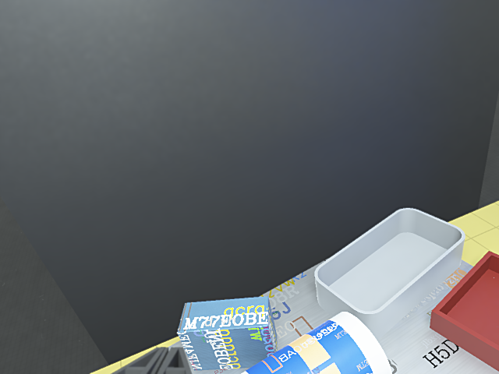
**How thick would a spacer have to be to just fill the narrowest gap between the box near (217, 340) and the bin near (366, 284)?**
56 mm

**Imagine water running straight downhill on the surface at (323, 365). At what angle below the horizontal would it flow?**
19 deg

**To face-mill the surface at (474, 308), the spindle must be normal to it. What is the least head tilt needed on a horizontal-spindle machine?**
90 deg

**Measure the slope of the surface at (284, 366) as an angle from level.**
7 deg

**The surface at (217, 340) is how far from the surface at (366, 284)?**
173 mm

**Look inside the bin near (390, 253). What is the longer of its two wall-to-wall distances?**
154 mm

